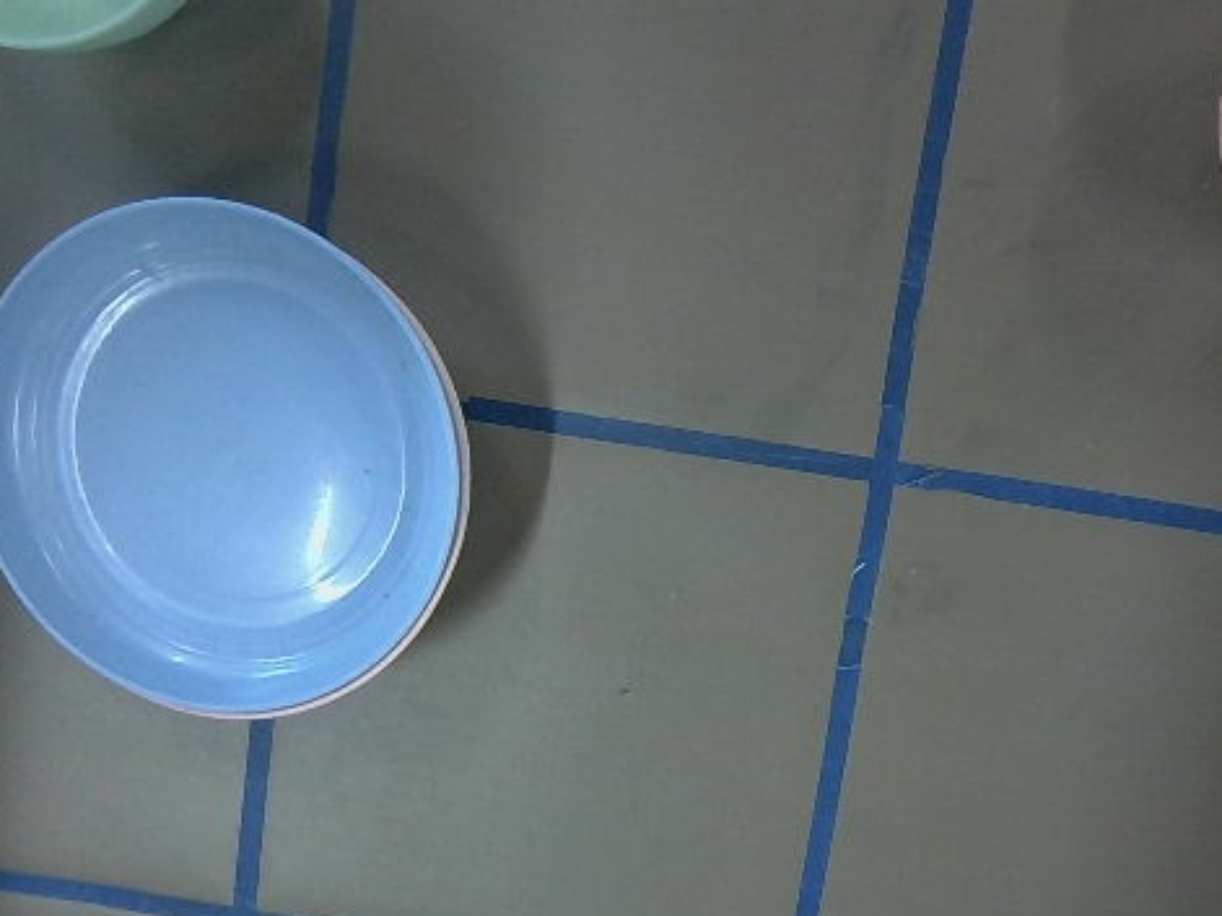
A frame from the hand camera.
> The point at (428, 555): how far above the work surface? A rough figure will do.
0.03 m
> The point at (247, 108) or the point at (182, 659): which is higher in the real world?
the point at (182, 659)
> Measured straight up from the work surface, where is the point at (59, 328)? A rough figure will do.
0.03 m
